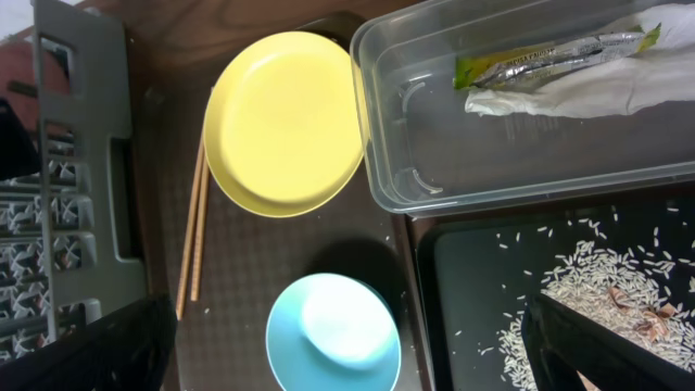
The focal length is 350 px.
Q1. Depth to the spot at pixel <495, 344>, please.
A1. ~11.4in

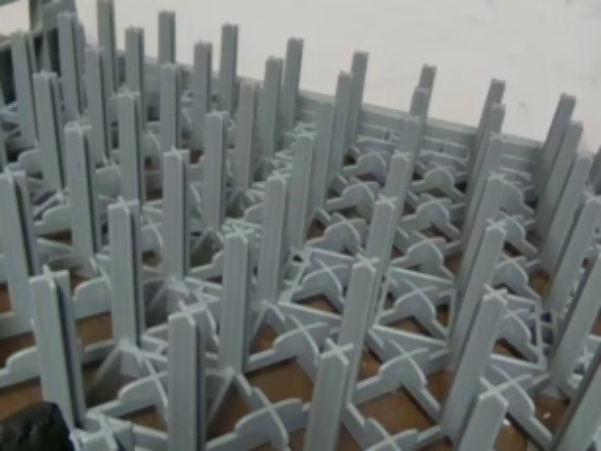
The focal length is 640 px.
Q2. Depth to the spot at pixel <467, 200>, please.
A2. ~18.6in

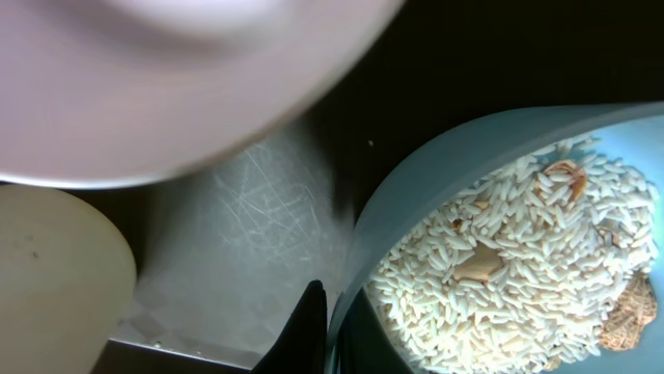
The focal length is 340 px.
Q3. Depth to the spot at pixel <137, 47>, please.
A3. ~3.3in

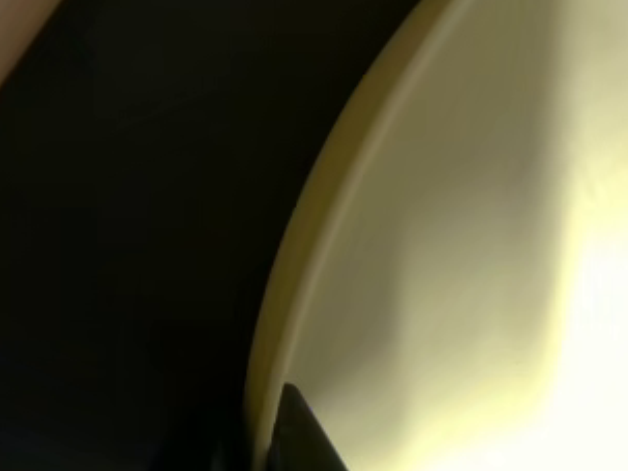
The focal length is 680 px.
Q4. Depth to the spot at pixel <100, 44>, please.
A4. ~2.9in

